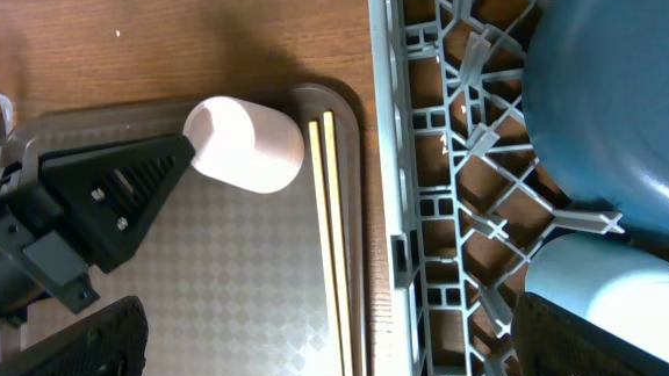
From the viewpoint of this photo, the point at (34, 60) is 16.5 inches away.
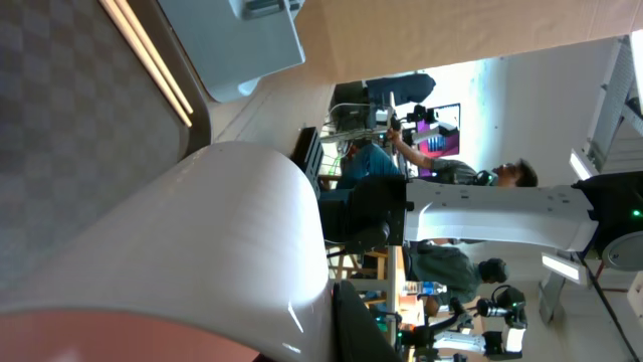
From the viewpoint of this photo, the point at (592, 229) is 13.5 inches away.
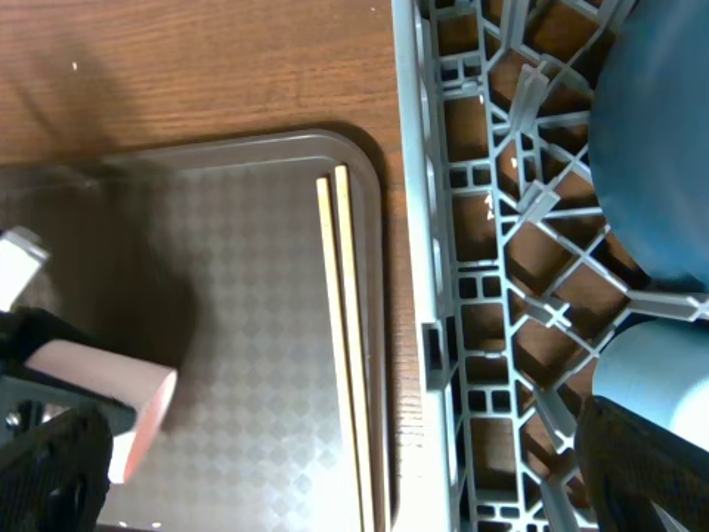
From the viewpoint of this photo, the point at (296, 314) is 13.0 inches away.
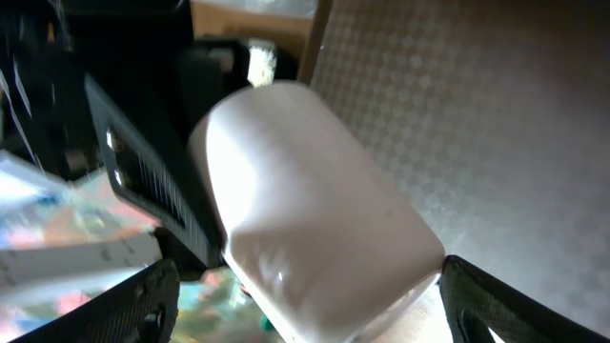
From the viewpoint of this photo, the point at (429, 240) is 3.5 inches away.
